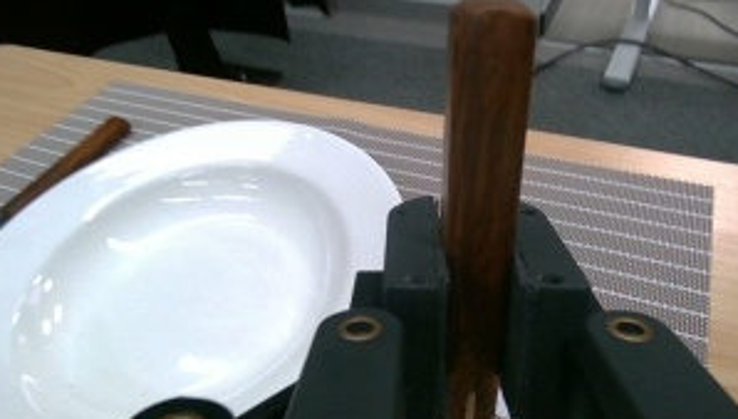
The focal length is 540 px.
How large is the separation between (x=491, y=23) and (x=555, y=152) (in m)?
0.265

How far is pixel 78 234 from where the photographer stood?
290 mm

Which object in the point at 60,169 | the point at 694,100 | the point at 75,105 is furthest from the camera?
the point at 694,100

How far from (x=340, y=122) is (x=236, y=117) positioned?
0.258 ft

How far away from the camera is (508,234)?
0.254ft

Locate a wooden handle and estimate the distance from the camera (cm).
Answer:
(489,140), 7.1 cm

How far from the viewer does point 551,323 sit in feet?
0.239

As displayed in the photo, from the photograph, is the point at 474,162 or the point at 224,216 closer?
the point at 474,162

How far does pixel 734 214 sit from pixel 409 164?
6.97 inches

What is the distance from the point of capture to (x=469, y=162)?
0.073 meters

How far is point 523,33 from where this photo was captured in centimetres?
6.6

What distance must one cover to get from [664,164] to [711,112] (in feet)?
4.070

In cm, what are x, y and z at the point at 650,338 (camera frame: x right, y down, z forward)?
(3.6, 1.6, 6.5)

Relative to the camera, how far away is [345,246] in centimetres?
25.5

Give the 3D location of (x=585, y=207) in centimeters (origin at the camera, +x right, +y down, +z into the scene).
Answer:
(11.6, -0.1, 27.8)

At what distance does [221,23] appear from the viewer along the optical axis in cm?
151.7

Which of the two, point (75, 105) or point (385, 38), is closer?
point (75, 105)

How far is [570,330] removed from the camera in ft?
0.239
